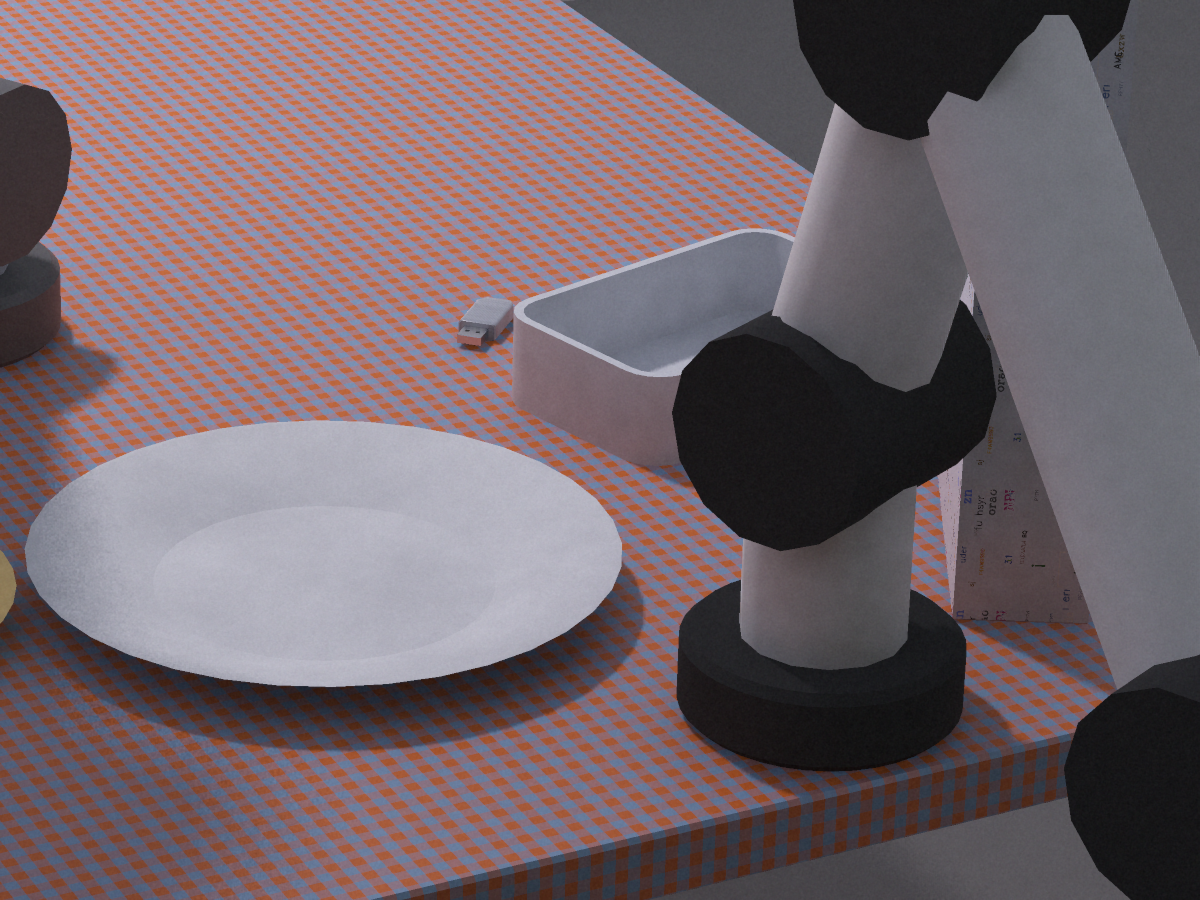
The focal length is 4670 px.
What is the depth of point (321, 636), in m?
1.942
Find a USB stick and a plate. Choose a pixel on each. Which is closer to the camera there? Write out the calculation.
USB stick: at (484, 321), depth ≈ 222.9 cm
Plate: at (323, 553), depth ≈ 201.1 cm
Depths: 201.1 < 222.9
Closer: plate
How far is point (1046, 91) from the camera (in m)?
1.694
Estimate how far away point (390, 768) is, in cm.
185.0
